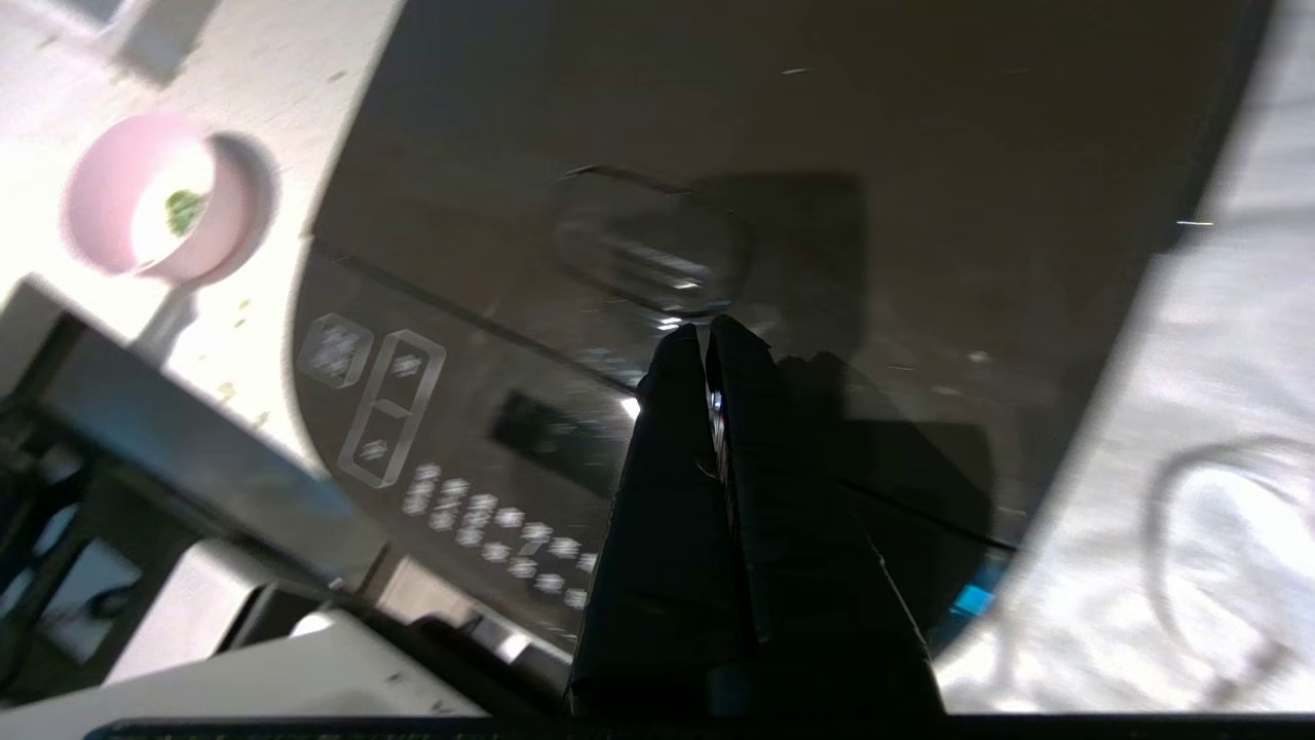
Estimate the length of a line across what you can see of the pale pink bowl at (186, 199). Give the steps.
True size ≈ 14.0 cm
Opposite edges: (67, 183), (253, 209)
Size in pixels = √((253 − 67)² + (209 − 183)²) = 188 px
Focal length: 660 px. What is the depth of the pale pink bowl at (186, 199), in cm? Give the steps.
Distance = focal length × true size / size in pixels = 660 × 14.0 / 188 = 49.1 cm
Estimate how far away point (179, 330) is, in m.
0.474
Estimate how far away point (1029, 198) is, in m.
0.161
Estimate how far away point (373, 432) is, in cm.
21.0
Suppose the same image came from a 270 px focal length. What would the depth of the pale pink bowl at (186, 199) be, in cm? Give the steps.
Distance = focal length × true size / size in pixels = 270 × 14.0 / 188 = 20.1 cm
